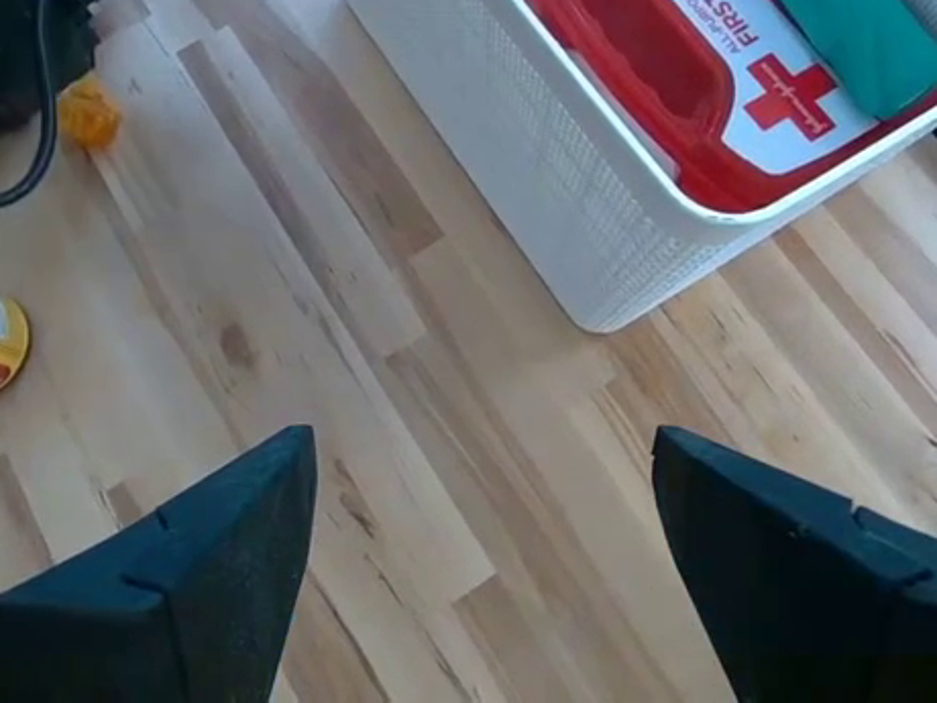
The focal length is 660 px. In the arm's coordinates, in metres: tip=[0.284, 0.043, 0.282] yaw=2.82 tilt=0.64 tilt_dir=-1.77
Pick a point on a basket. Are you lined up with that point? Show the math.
Basket: pixel (585, 174)
Spot straight below the gripper: (498, 500)
Offset right in the image: about 0.037 m
Offset up in the image: about 0.120 m
Image right, in the arm's axes = (cos(yaw), sin(yaw)) = (cos(2.82), sin(2.82)) = (-0.949, 0.316)
Image up, in the arm's axes = (-sin(yaw), cos(yaw)) = (-0.316, -0.949)
Move = offset right * image right + offset up * image up = 0.037 * (-0.949, 0.316) + 0.120 * (-0.316, -0.949) = (-0.073, -0.102) m
Goal = tip + move = (0.284, 0.043) + (-0.073, -0.102) = (0.211, -0.059) m
Length of the move = sqrt((-0.073)^2 + (-0.102)^2) = 0.125 m
Lined up (within 0.02 m)? 0.125 >= 0.02, so no
